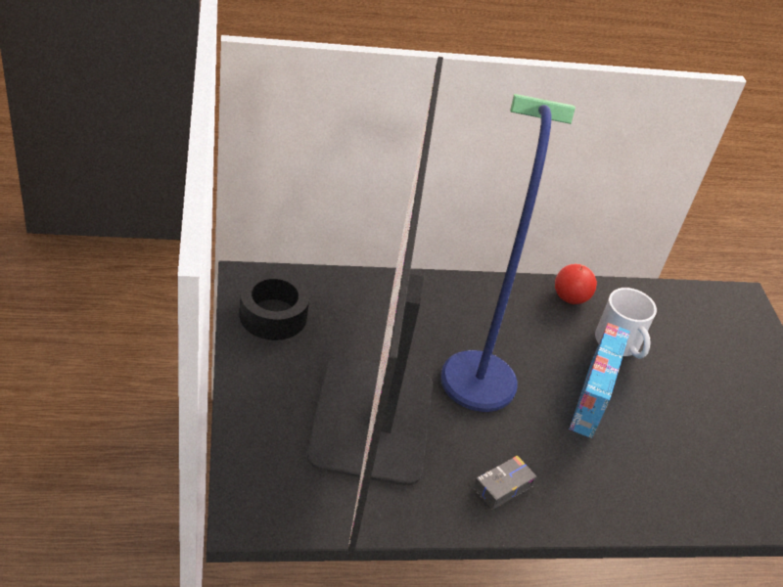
**Question:** Give me the depth of the monitor. (in feet)
**Answer:** 5.0

**Question:** I'd like to know the width of the roll of tape. (in feet)
**Answer:** 0.4

**Question:** Work out how far the roll of tape is from the camera's viewpoint. (in feet)
**Answer:** 5.1

